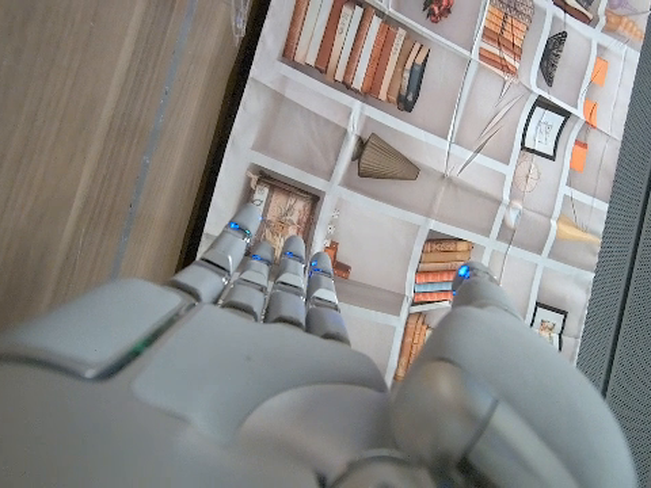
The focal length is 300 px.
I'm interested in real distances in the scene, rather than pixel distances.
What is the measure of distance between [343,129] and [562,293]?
60.5 cm

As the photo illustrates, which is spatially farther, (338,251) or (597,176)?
(597,176)

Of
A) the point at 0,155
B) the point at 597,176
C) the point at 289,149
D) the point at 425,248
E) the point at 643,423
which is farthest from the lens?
the point at 643,423

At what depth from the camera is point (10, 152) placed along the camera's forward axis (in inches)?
6.11

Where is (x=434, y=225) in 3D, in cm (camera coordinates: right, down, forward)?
(22.5, -3.4, 60.3)

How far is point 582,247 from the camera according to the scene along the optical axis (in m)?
0.667

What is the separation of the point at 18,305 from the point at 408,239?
53.8 cm

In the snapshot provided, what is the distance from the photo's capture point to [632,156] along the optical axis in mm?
1247

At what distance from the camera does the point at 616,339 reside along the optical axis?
113.4 cm

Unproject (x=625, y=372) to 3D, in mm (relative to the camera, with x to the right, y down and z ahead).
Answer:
(1162, 458, 1077)

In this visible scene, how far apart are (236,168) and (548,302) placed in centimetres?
71.4

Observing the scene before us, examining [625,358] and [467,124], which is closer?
[467,124]

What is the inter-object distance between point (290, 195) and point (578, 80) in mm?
701

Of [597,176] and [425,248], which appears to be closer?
[425,248]

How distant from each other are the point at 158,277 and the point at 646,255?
1657 millimetres

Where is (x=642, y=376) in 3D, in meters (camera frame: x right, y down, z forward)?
(1.179, 0.455, 1.033)

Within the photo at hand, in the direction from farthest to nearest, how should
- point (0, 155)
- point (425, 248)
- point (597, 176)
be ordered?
point (597, 176) → point (425, 248) → point (0, 155)

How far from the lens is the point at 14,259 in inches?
6.89

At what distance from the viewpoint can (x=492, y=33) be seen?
2.005ft

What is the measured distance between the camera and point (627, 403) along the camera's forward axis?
3.448ft

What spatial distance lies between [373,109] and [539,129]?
38.7 cm

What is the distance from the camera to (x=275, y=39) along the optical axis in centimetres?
52.3

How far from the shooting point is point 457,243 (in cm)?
61.4
